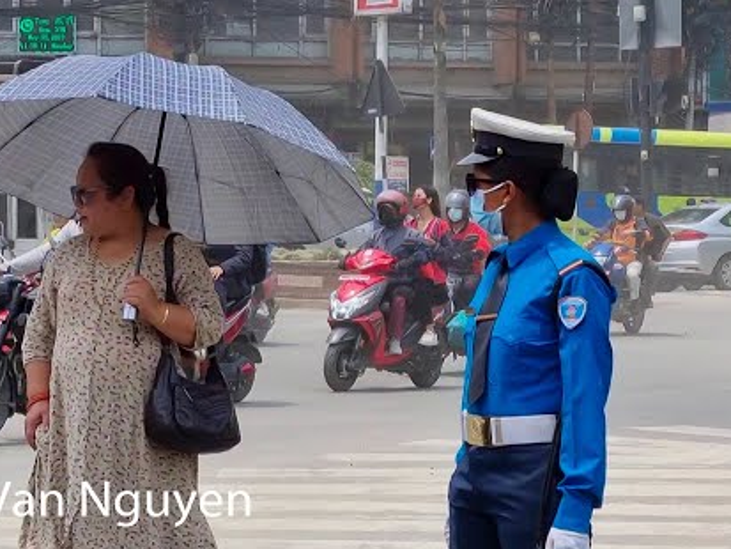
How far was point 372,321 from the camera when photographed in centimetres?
1499

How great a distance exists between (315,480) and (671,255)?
21933 millimetres

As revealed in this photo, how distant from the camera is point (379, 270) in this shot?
49.3ft

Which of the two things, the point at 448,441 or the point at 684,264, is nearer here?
the point at 448,441

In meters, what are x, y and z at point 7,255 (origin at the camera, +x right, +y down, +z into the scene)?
(-3.02, -0.16, 16.60)

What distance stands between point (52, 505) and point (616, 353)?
15833 millimetres

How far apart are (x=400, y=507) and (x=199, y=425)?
491cm

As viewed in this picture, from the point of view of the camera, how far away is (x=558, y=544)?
13.8 feet

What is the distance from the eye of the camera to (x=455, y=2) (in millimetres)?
41645

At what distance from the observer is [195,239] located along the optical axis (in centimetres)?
560

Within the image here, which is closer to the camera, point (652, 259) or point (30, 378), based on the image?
point (30, 378)

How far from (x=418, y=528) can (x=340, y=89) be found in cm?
3366

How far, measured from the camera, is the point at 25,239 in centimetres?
1761

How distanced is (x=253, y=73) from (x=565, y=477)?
123 ft

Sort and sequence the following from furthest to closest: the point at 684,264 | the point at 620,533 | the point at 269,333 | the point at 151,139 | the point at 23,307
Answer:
the point at 684,264 > the point at 269,333 > the point at 23,307 > the point at 620,533 > the point at 151,139

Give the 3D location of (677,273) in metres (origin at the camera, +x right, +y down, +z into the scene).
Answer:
(5.06, -0.01, 32.14)

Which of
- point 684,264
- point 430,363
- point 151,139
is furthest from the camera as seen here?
point 684,264

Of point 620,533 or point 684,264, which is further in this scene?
point 684,264

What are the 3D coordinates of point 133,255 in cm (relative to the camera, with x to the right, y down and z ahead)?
(-58, -5, 492)

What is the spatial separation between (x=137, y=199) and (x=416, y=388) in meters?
11.0

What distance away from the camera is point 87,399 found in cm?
480

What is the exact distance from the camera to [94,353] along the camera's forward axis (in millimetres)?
4834

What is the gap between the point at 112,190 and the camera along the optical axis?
4886 mm
